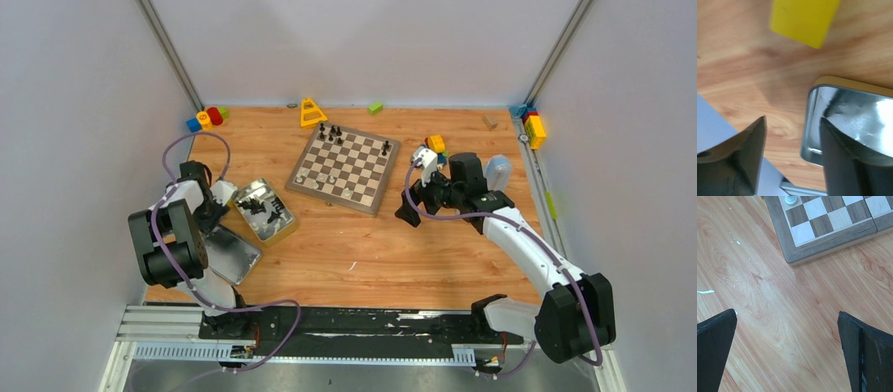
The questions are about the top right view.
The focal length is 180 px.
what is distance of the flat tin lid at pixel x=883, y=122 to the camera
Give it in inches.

roughly 5.2 inches

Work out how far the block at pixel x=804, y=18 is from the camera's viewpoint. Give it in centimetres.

roughly 7.0 centimetres

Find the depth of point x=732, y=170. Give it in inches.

roughly 2.5 inches

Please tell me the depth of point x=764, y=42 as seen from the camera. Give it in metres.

roughly 0.115 metres

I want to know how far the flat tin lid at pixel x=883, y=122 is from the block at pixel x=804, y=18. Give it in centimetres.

roughly 10.1 centimetres

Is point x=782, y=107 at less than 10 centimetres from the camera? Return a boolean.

false

